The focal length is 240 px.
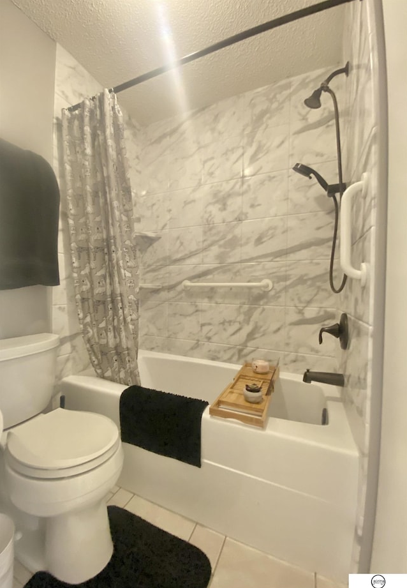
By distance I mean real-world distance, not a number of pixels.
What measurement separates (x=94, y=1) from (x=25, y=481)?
205 cm

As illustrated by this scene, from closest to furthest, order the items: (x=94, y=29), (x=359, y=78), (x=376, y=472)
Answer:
(x=376, y=472) → (x=359, y=78) → (x=94, y=29)

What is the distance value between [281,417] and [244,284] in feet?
2.76

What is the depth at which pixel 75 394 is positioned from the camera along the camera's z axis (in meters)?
1.32

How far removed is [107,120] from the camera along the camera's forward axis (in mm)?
1235

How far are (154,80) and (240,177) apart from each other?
846 mm

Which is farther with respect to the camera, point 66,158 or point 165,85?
point 165,85

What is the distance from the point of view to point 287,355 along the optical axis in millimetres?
1562

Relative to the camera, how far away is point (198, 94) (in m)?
1.69

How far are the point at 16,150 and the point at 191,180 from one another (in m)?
1.07

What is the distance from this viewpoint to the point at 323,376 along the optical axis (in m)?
1.18

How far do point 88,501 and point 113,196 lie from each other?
4.19 feet

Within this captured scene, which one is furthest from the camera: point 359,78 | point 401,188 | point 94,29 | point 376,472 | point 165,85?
point 165,85

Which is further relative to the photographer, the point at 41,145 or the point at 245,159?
the point at 245,159

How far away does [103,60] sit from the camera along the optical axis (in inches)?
57.4

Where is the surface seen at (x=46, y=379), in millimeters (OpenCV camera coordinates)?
(-747, 408, 1138)

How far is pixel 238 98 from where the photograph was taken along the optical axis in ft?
5.50

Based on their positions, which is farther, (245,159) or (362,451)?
(245,159)

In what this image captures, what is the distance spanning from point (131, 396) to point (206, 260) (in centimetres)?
104

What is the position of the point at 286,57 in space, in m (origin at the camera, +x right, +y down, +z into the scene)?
(0.49, -1.39, 1.41)

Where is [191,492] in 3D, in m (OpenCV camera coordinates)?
(-0.05, 0.88, 1.05)

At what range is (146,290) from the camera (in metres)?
2.00

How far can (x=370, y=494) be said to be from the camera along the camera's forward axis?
0.74 m
